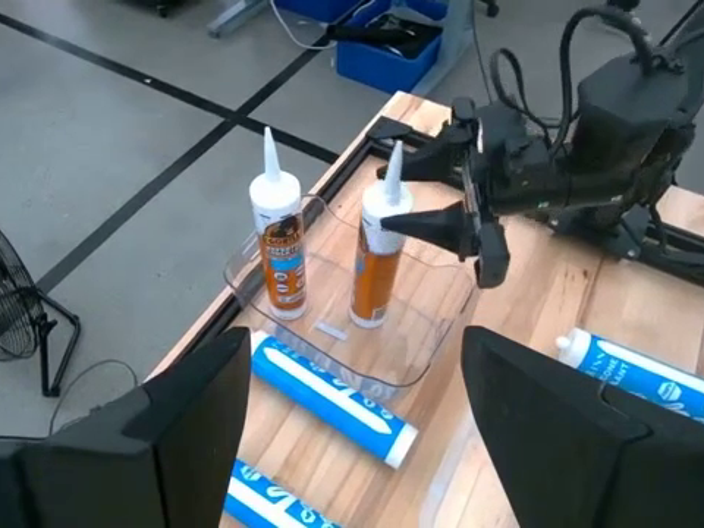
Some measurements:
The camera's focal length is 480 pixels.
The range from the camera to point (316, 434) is 53.8 cm.
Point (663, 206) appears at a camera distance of 77.8 cm.
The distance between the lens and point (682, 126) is 40.9 cm.
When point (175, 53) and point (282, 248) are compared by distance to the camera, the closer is point (282, 248).
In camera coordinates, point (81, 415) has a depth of 133.3 cm.
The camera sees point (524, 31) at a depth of 281.0 cm.
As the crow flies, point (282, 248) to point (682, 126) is 37.0 cm.
